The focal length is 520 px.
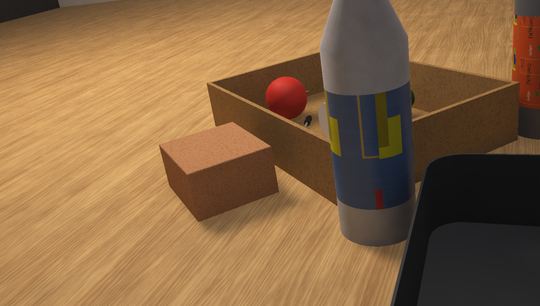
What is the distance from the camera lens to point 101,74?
1.398 metres

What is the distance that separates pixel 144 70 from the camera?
135.9 centimetres

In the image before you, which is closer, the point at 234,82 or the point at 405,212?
the point at 405,212

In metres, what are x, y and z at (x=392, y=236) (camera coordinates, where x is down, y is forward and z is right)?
(0.078, 0.485, 0.114)

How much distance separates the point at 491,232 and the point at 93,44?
5.599 ft

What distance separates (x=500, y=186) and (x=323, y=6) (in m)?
1.533

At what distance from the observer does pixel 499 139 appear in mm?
635

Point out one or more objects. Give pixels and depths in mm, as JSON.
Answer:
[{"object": "box", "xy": [219, 169], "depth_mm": 576}]

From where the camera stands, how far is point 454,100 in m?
0.717

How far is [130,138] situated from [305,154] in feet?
1.301

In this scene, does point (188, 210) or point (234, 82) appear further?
point (234, 82)

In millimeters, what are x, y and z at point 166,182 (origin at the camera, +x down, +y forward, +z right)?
(40, 695, -138)

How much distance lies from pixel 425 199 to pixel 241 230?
0.200 m

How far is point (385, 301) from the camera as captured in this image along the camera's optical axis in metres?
0.420

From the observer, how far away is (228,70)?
1.217m

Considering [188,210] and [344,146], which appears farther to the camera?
[188,210]

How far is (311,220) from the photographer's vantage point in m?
0.551

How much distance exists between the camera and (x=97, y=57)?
1649mm
